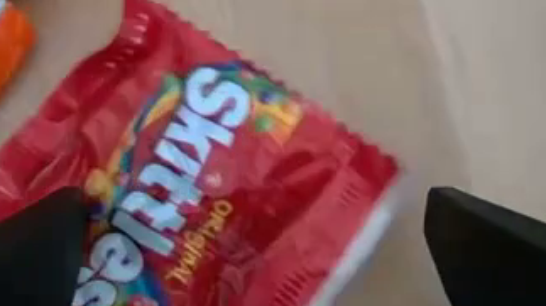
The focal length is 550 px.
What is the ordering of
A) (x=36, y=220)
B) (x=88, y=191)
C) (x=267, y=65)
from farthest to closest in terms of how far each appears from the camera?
(x=267, y=65) → (x=88, y=191) → (x=36, y=220)

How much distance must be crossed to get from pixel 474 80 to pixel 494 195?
28mm

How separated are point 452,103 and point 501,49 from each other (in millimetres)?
21

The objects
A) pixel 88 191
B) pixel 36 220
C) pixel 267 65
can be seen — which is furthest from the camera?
pixel 267 65

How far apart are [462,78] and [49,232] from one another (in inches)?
4.04

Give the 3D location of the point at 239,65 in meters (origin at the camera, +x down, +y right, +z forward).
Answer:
(-0.020, -0.008, 0.122)

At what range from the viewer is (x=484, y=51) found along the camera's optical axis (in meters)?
0.142

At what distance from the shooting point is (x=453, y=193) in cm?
10.9

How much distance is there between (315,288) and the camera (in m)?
0.116

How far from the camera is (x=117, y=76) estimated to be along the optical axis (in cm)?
11.5

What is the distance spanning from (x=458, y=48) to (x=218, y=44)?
0.199 feet

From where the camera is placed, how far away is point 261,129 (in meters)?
0.117

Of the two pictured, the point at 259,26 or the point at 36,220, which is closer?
the point at 36,220

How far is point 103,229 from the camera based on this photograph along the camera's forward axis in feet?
0.343

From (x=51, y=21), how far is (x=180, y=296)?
0.070m

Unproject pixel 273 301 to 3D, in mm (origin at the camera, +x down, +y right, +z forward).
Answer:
(30, -1, 113)

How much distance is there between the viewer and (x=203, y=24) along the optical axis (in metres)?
0.129

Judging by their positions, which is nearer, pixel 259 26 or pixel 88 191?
pixel 88 191

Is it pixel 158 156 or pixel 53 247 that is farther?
pixel 158 156

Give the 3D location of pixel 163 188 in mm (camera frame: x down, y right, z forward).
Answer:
(7, -22, 109)

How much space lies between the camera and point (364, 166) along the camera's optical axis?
121mm

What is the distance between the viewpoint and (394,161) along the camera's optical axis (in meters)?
0.126

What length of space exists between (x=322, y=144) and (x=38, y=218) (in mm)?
60
